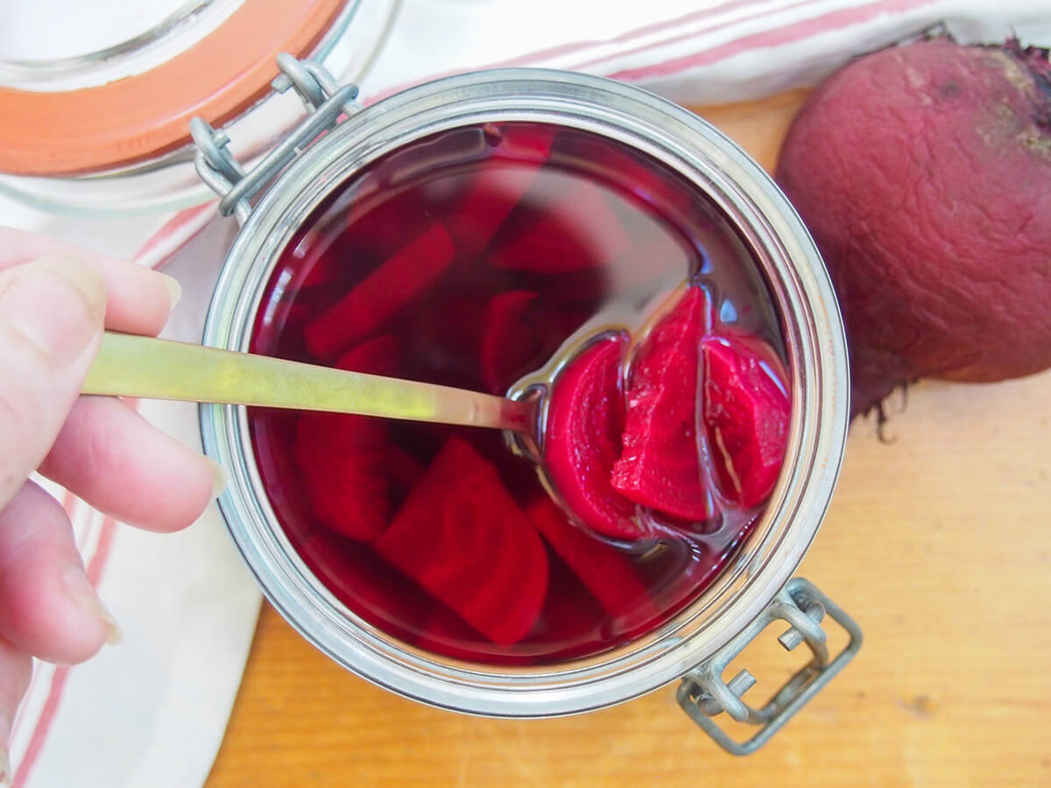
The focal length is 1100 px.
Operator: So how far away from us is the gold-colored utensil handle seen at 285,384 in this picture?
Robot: 15.6 cm
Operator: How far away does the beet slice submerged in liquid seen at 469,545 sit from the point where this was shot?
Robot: 21.0 cm
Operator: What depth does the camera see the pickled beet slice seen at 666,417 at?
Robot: 20.6 cm
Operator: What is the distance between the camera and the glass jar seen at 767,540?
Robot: 19.6 cm
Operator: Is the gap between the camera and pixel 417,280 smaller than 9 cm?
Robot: nope
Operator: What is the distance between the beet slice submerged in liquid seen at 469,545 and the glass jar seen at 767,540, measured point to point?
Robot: 5.6 cm
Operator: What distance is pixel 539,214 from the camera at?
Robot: 21.4 cm
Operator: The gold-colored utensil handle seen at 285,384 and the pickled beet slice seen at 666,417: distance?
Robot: 7.8 cm
